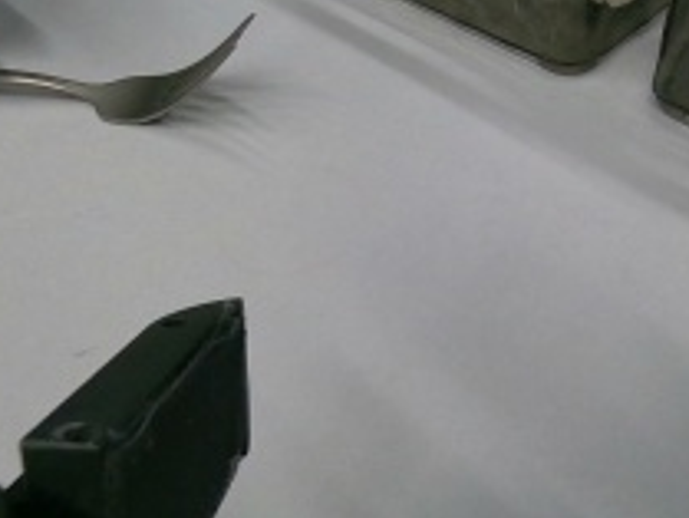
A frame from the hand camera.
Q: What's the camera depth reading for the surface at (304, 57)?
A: 23.9 centimeters
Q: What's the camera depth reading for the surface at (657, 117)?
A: 19.4 centimeters
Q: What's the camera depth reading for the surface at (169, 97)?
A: 23.2 centimeters
